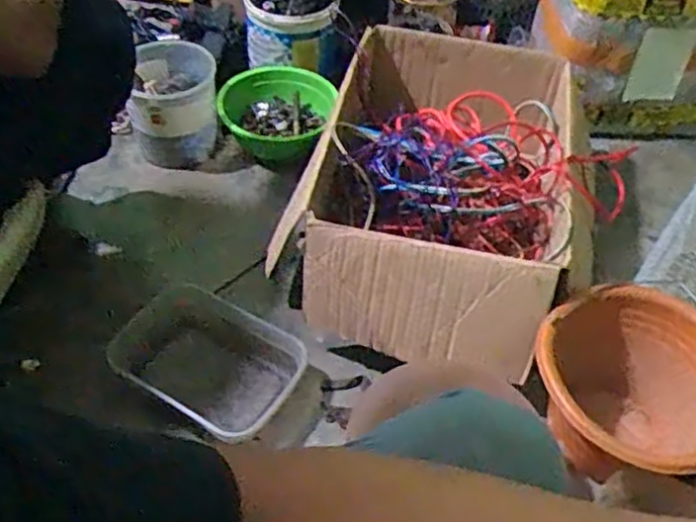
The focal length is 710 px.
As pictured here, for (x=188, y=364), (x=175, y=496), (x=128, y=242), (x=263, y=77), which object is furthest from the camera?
(x=263, y=77)

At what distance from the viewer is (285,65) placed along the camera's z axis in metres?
1.380

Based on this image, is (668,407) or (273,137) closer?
(668,407)

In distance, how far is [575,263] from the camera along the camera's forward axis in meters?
0.993

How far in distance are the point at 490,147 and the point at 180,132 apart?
1.815 feet

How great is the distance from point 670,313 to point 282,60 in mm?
853

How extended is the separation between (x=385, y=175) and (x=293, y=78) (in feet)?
1.418

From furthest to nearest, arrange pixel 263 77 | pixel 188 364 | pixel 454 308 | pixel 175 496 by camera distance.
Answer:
pixel 263 77 → pixel 188 364 → pixel 454 308 → pixel 175 496

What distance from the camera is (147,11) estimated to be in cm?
160.2

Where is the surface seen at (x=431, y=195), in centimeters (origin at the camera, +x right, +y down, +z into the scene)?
(12.3, -9.6, 103.7)

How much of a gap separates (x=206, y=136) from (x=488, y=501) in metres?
1.056

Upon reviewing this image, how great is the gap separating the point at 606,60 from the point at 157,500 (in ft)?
3.716

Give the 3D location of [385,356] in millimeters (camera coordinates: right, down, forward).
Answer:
(51, 132, 976)

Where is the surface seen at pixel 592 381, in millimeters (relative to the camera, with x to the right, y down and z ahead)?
(344, 169, 992)

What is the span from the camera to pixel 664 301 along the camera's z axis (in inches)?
35.60

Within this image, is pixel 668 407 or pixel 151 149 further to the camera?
pixel 151 149

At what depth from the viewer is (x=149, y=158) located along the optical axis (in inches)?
51.16

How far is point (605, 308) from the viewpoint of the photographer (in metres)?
0.936

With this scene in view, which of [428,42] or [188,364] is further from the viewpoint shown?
[428,42]

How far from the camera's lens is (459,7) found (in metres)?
1.467

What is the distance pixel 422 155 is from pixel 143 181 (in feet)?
1.745

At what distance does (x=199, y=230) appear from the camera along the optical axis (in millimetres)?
1235

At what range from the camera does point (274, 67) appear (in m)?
1.386
